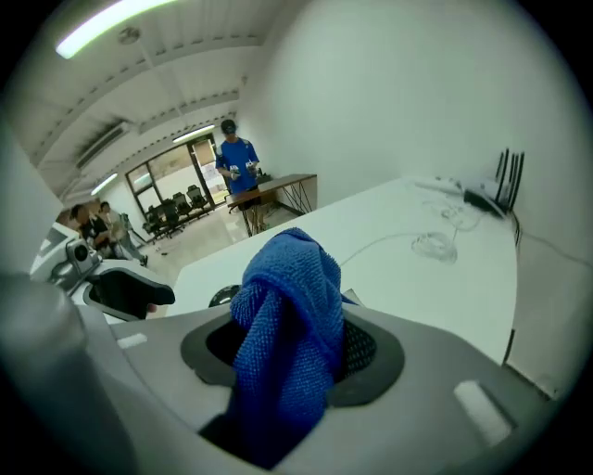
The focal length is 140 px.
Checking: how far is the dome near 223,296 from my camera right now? Depth: 128 millimetres.
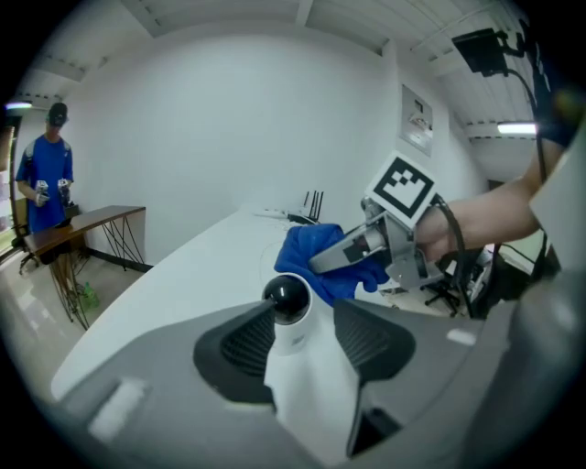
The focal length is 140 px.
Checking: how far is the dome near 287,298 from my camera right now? Depth: 151 millimetres.
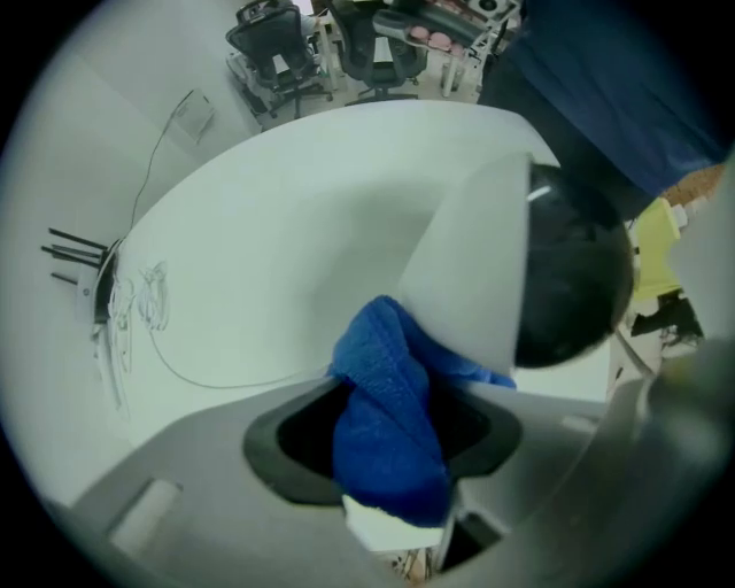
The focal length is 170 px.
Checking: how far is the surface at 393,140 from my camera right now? Depth: 151 millimetres.
